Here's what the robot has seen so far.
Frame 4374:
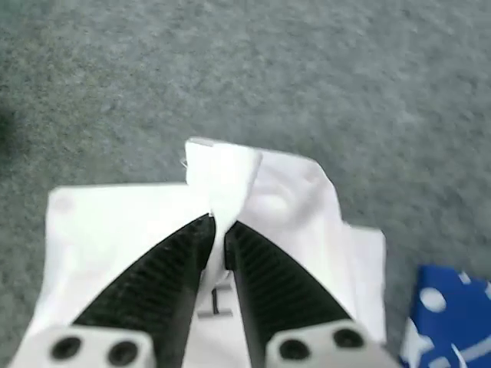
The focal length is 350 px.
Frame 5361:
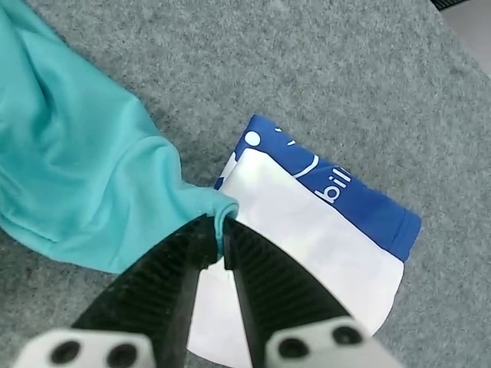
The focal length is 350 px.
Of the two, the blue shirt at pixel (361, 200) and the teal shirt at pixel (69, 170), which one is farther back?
The blue shirt.
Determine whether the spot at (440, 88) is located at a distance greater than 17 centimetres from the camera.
Yes.
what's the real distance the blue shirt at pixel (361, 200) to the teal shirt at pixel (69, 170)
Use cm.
21.3 centimetres.
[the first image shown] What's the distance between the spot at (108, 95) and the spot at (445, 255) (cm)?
21.8 centimetres.
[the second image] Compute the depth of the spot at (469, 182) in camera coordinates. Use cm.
35.1 centimetres.
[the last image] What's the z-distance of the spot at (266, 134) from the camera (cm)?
25.4 centimetres.
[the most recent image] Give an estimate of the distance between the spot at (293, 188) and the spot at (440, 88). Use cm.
18.9 centimetres.
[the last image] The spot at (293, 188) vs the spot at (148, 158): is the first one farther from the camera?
Yes.
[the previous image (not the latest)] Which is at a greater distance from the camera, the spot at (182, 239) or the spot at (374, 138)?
The spot at (374, 138).
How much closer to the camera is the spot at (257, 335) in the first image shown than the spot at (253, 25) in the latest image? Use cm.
18.0 centimetres.
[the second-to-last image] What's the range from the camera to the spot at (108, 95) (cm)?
20.4 centimetres.
